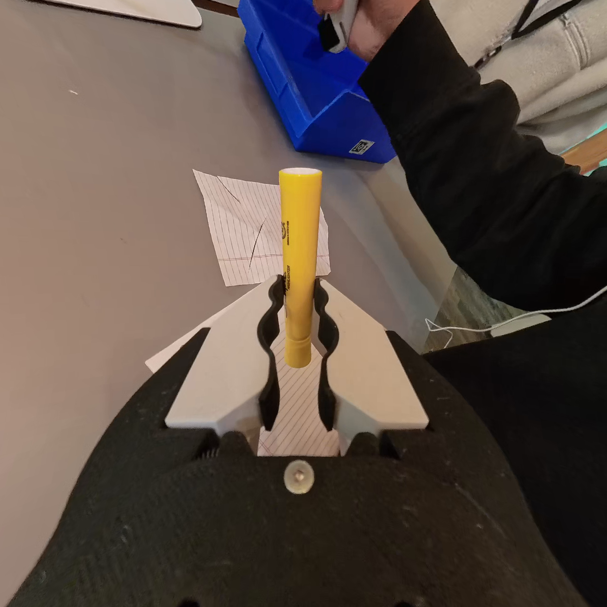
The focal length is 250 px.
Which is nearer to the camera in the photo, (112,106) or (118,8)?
(112,106)

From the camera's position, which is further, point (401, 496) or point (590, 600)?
point (590, 600)

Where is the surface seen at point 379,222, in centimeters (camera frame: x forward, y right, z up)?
(44.9, 13.4, 14.4)

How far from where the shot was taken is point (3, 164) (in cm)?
17.4

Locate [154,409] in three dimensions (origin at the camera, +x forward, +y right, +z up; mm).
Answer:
(67, -39, -28)

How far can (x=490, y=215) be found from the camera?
0.293 m

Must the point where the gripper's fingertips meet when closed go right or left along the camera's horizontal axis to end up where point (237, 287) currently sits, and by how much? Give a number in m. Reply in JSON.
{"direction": "left", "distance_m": 0.064}

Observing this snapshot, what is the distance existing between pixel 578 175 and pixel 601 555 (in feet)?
1.067

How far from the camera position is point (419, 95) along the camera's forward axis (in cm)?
25.9

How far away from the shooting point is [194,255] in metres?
0.232

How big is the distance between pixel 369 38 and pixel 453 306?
2.579 m

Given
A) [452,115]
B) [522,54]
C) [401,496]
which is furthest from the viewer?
[522,54]

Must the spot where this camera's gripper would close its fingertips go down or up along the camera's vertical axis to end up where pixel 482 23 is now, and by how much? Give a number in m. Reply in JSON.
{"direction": "up", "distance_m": 0.529}

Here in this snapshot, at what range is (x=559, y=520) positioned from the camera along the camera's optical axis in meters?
0.156

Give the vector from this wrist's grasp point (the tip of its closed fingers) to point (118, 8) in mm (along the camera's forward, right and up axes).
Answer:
(112, -192, 292)

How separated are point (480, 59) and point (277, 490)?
78.9 cm

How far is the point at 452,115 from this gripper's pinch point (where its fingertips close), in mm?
251

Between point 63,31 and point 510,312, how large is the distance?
12.784ft

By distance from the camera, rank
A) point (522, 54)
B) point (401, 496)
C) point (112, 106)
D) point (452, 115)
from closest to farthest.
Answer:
1. point (401, 496)
2. point (112, 106)
3. point (452, 115)
4. point (522, 54)

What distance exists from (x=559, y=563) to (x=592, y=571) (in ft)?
0.047

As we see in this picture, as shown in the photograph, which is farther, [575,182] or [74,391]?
[575,182]

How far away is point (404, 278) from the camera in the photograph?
1.430 feet

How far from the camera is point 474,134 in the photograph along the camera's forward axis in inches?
10.26

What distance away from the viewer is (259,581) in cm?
3.8

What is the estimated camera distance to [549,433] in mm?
185

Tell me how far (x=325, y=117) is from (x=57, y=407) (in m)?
0.379

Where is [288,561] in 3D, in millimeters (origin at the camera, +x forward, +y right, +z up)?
(40, -2, -41)
